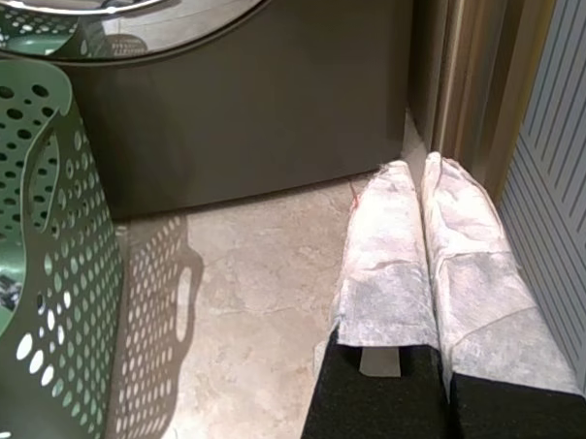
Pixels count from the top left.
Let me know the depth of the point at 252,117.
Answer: Roughly 79.7cm
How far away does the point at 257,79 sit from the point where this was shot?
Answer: Roughly 75.1cm
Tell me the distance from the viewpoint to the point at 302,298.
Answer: Roughly 83.1cm
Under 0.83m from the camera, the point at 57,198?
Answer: Yep
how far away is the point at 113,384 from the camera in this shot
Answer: Roughly 78.7cm
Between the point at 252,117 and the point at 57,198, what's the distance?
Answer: Roughly 27.5cm
